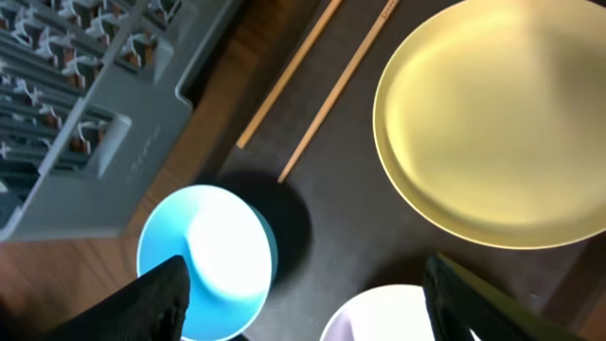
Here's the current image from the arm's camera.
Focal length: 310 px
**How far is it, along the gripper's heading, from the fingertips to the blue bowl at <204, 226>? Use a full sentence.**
The fingertips would draw even with the blue bowl at <204, 226> after a forward move of 16.4 centimetres.

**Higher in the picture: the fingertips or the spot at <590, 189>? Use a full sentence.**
The spot at <590, 189> is higher in the picture.

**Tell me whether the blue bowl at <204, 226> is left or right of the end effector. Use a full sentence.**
The lateral correction needed for the blue bowl at <204, 226> is to the left.

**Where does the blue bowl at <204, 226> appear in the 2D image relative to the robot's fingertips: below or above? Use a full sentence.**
In the 2D image, the blue bowl at <204, 226> is above the robot's fingertips.

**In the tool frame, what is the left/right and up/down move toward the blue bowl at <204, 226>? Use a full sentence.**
The sideways and vertical offset from the gripper's axis to the blue bowl at <204, 226> is 8.9 centimetres left and 9.5 centimetres down.

